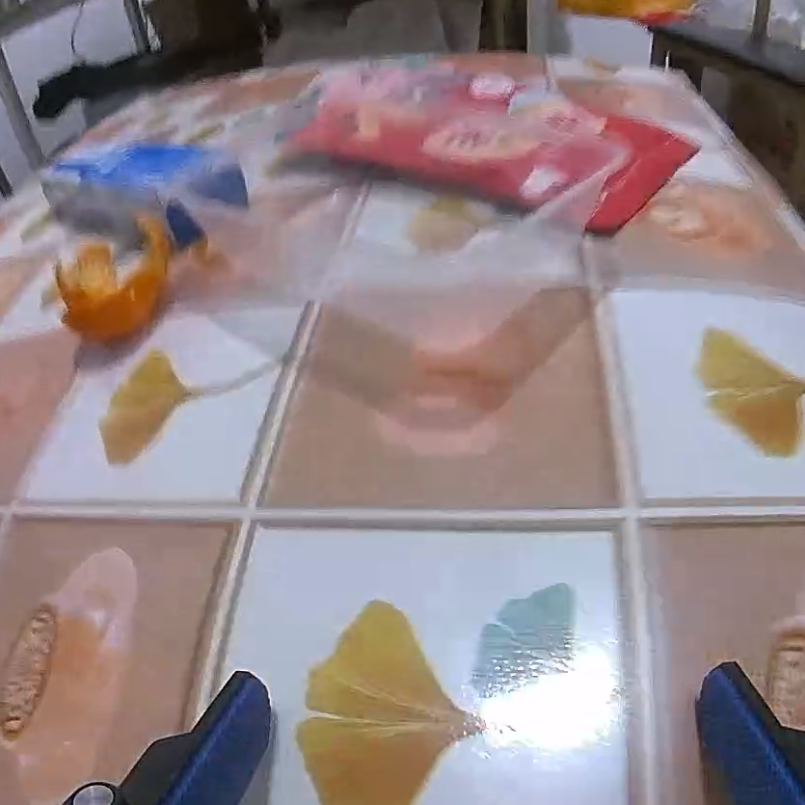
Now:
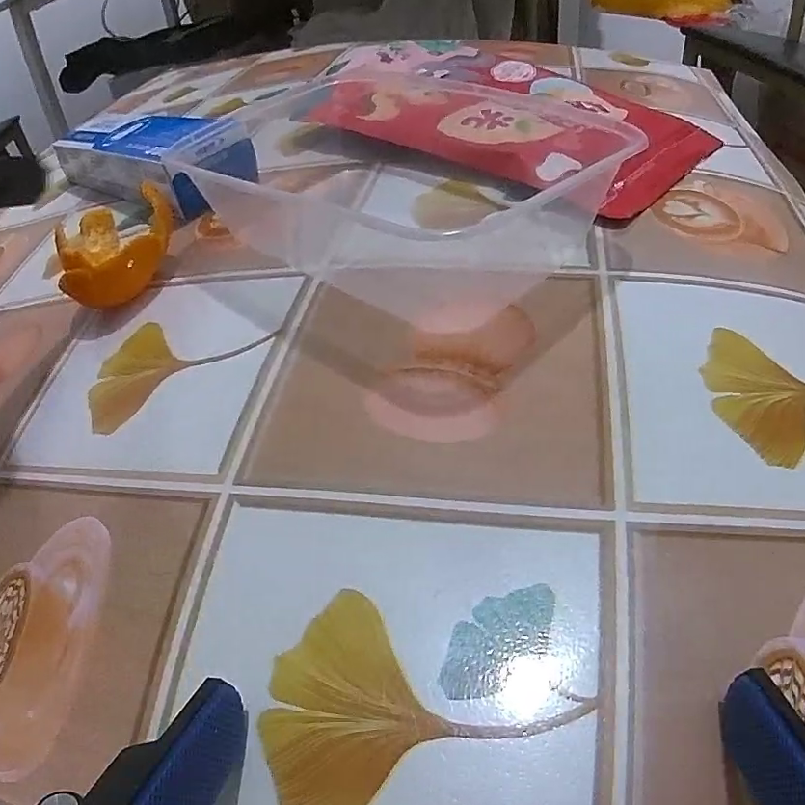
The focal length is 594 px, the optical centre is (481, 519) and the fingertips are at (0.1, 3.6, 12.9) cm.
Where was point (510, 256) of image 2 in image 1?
[505, 273]
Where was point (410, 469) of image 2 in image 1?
[424, 482]
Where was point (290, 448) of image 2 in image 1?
[307, 470]
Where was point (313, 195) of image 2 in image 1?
[306, 219]
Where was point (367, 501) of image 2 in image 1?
[387, 517]
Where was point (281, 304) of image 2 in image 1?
[286, 330]
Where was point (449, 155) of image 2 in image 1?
[435, 174]
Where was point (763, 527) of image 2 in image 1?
[765, 515]
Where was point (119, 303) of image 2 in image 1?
[122, 334]
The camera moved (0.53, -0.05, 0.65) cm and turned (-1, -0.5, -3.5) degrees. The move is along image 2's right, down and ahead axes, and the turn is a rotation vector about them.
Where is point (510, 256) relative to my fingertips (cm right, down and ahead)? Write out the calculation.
Same point in image 1: (505, 273)
Lens distortion: noticeable, but triangulation still works here
Corrected for the turn = (505, 273) rotated by (1, 0.5, 3.5) degrees = (526, 263)
Parallax in x = 526 - 510 = 16 px
Pixels from centre = 526 - 481 = 45 px
Depth = (focal length · move right - pixels from centre · move ahead) / parallax = (594 · 0.53 - 45 · 0.65) / 16 = (314.82 - 29.25) / 16 = 285.57 / 16 = 17.8 cm
Right of the camera ≈ 0.9 cm
Down from the camera ≈ -8.5 cm
From the fingertips = (right, down, depth) - fingertips = (0.9, -8.5, 17.8) - (0.1, 3.6, 12.9) = (0.8, -12.1, 4.9) cm
Is that point where the fingertips would close? no
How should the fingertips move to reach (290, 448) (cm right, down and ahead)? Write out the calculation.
Same point in image 1: (307, 470)
Lens distortion: too large to triangulate
Estimated depth ≈ 14.9 cm
Right of the camera ≈ -5.0 cm
Down from the camera ≈ -1.9 cm
From the fingertips = (right, down, depth) - fingertips = (-5.0, -1.9, 14.9) - (0.1, 3.6, 12.9) = (-5.1, -5.5, 2.0) cm
Is that point where the fingertips would close? no
